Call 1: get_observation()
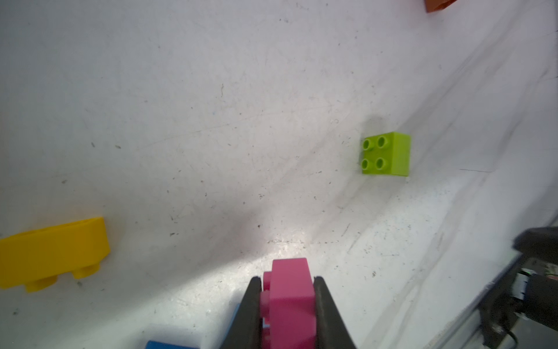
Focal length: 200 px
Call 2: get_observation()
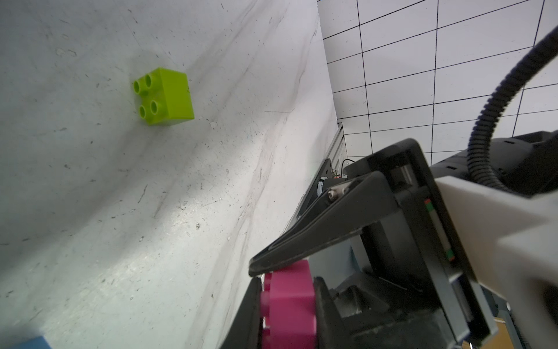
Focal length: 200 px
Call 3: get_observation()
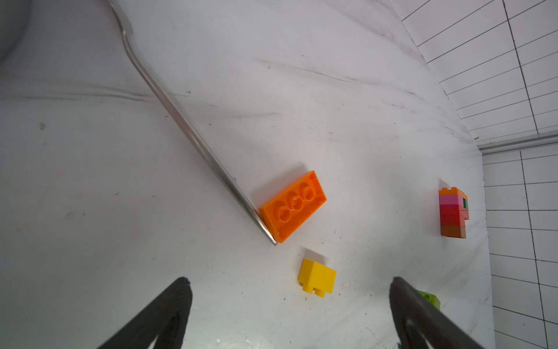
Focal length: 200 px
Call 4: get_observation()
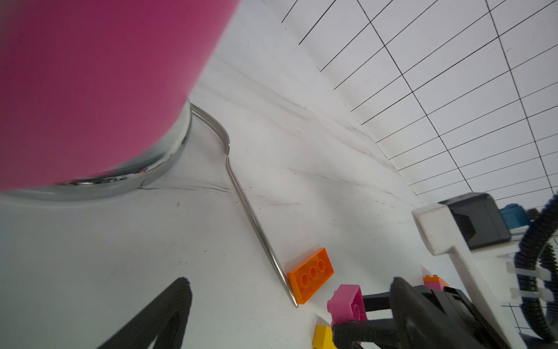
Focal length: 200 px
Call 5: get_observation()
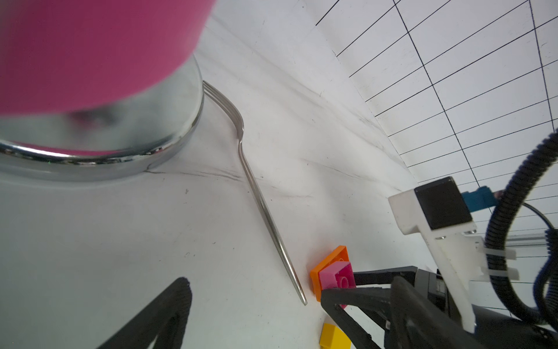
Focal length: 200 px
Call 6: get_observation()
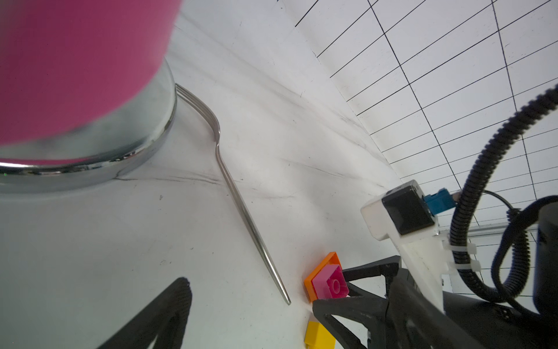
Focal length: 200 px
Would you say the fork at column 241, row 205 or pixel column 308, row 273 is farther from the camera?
Pixel column 308, row 273 is the more distant one.

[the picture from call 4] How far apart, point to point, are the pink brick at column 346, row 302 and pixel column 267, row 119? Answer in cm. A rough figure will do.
Around 22 centimeters, point to point.

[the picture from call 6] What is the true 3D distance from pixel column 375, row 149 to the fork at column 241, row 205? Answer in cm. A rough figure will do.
51 centimeters

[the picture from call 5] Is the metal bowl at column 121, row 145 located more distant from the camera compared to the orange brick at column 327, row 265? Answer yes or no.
No.

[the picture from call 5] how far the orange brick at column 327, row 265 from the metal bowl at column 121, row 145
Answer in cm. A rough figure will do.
Approximately 20 centimeters.

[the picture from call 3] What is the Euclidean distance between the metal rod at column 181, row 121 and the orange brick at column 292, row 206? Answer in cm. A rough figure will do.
Somewhere around 10 centimeters.

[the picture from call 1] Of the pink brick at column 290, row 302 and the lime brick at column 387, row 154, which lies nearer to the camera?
That would be the pink brick.

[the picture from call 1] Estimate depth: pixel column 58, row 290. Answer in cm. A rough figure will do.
Maybe 10 centimeters.

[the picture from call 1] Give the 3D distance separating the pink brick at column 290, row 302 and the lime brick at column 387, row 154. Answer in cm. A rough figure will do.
It's about 12 centimeters.

